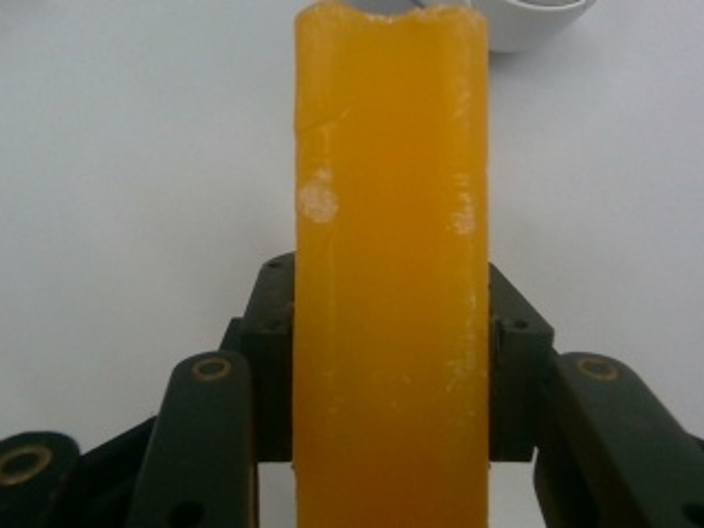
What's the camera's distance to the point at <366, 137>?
7.6 centimeters.
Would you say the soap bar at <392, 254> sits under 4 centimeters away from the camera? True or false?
False.
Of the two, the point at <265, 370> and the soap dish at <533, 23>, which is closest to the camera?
The point at <265, 370>.
